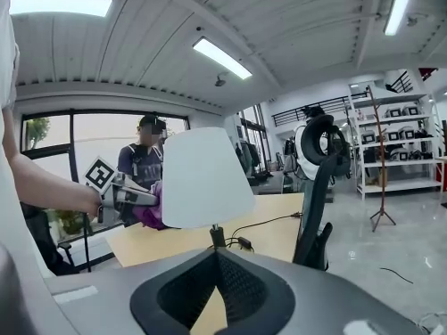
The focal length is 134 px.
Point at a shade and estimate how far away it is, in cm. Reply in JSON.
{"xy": [204, 177], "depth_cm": 22.1}
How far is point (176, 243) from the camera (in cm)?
53.5
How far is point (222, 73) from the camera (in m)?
2.28
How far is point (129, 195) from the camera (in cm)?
28.9
